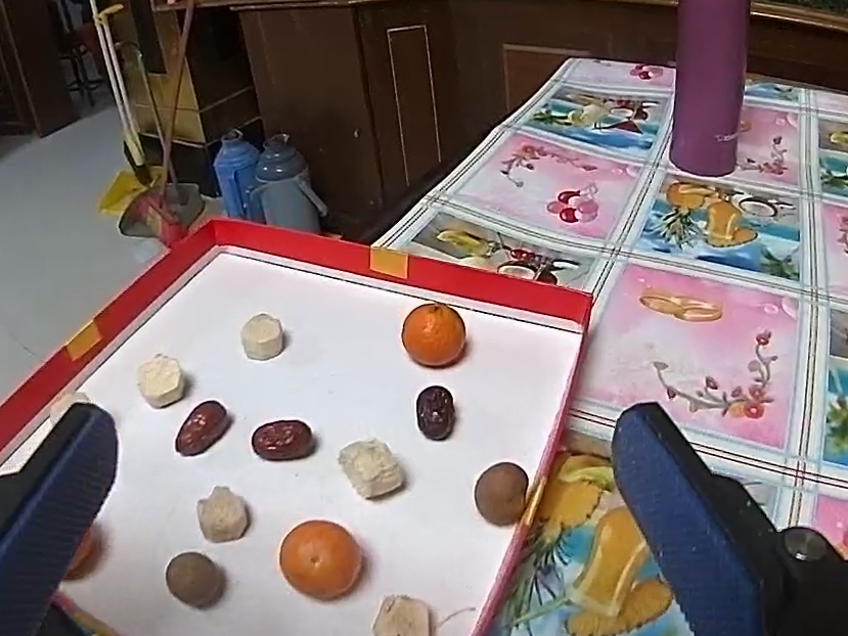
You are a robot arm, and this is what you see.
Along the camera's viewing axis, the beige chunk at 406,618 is 202mm out.
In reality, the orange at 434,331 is 33mm wide.
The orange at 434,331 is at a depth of 318mm.
